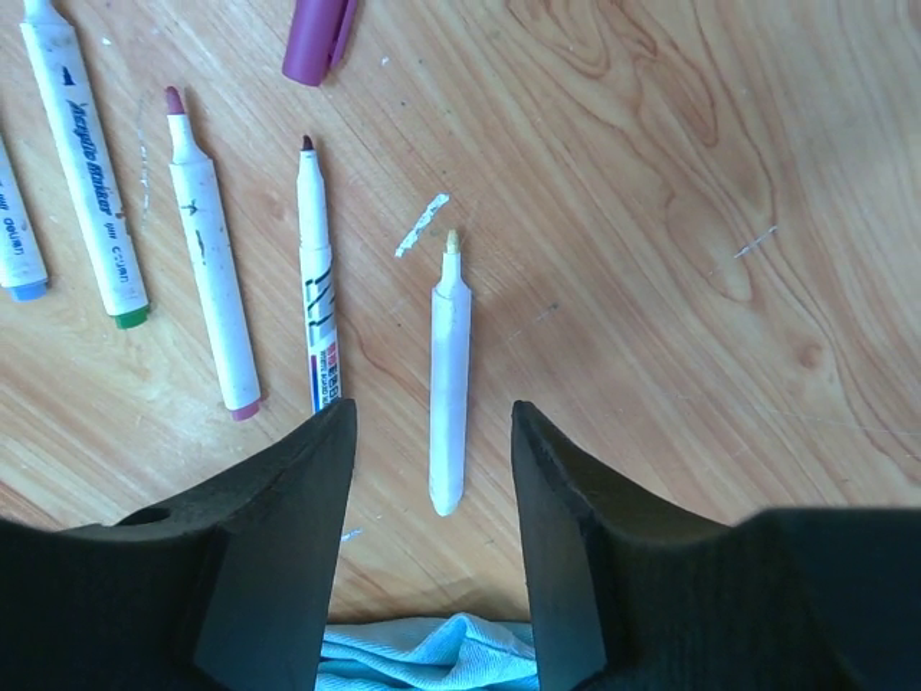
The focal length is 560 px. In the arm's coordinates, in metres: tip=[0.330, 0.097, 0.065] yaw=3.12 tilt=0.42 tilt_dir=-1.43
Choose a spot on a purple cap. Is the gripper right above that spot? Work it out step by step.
Purple cap: pixel (321, 22)
Where the gripper would land: (446, 344)
Gap right in the image ≈ -0.032 m
Gap up in the image ≈ 0.093 m
Image right, in the arm's axes = (cos(yaw), sin(yaw)) = (cos(3.12), sin(3.12)) = (-1.000, 0.022)
Image up, in the arm's axes = (-sin(yaw), cos(yaw)) = (-0.022, -1.000)
Move = gap right × image right + gap up × image up = -0.032 × (-1.000, 0.022) + 0.093 × (-0.022, -1.000) = (0.030, -0.094) m
Target = tip + move = (0.330, 0.097) + (0.030, -0.094) = (0.360, 0.003) m
Length of the move = √(0.030² + (-0.094)²) = 0.099 m
Lined up (within 0.02 m)? 0.099 ≥ 0.02, so no
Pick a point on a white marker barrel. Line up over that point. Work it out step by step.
White marker barrel: pixel (23, 277)
Where the gripper would land: (446, 344)
Gap right in the image ≈ -0.144 m
Gap up in the image ≈ 0.019 m
Image right, in the arm's axes = (cos(yaw), sin(yaw)) = (cos(3.12), sin(3.12)) = (-1.000, 0.022)
Image up, in the arm's axes = (-sin(yaw), cos(yaw)) = (-0.022, -1.000)
Move = gap right × image right + gap up × image up = -0.144 × (-1.000, 0.022) + 0.019 × (-0.022, -1.000) = (0.144, -0.022) m
Target = tip + move = (0.330, 0.097) + (0.144, -0.022) = (0.474, 0.075) m
Length of the move = √(0.144² + (-0.022)²) = 0.146 m
Lined up before the move (within 0.02 m)? 0.146 ≥ 0.02, so no
